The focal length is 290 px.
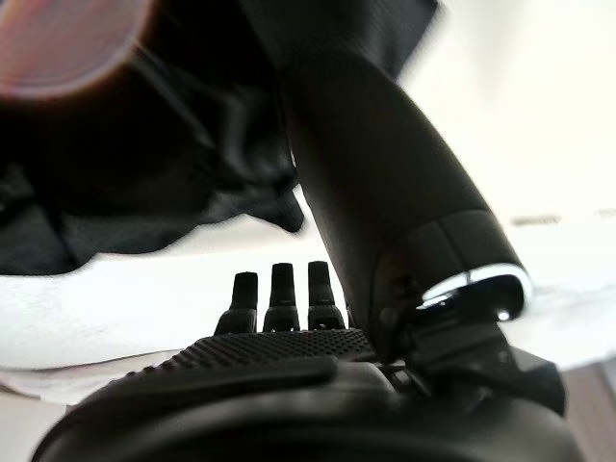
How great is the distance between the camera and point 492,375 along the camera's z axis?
1.94 inches

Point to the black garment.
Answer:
(145, 173)
